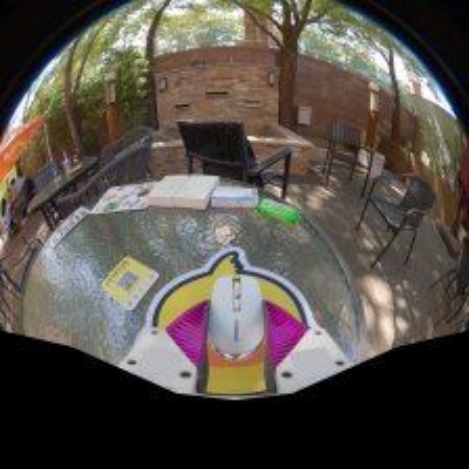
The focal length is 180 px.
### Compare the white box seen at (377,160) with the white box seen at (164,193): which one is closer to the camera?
The white box seen at (164,193).

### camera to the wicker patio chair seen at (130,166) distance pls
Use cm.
71.2cm.

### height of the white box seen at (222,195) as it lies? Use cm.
1.8cm.

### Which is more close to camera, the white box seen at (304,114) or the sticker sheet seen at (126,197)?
The sticker sheet.

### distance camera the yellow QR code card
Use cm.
26.5cm.

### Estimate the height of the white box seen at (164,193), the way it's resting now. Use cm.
3.0cm.

